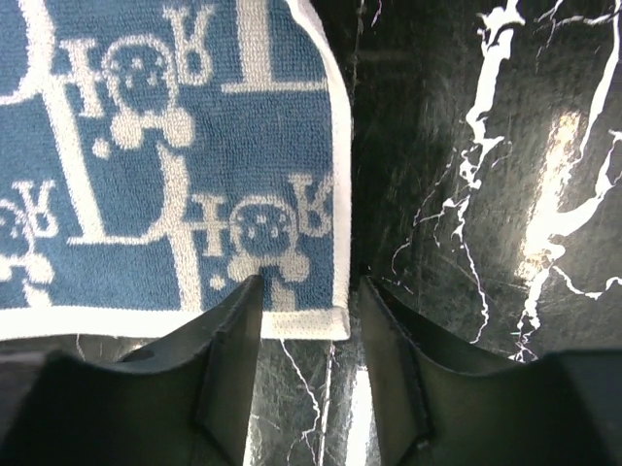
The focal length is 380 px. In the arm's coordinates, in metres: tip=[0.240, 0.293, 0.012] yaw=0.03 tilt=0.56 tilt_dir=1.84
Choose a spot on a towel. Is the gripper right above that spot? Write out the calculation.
Towel: pixel (176, 131)
Going straight down, the gripper lands at: (310, 286)
Offset right in the image ~ -0.047 m
Offset up in the image ~ 0.059 m
Image right, in the arm's axes = (cos(yaw), sin(yaw)) = (cos(0.03), sin(0.03)) = (1.000, 0.030)
Image up, in the arm's axes = (-sin(yaw), cos(yaw)) = (-0.030, 1.000)
Move = offset right * image right + offset up * image up = -0.047 * (1.000, 0.030) + 0.059 * (-0.030, 1.000) = (-0.049, 0.058) m
Target = tip + move = (0.240, 0.293) + (-0.049, 0.058) = (0.191, 0.351) m
Length of the move = sqrt((-0.049)**2 + 0.058**2) = 0.076 m
Lined up (within 0.02 m)? 0.076 >= 0.02, so no
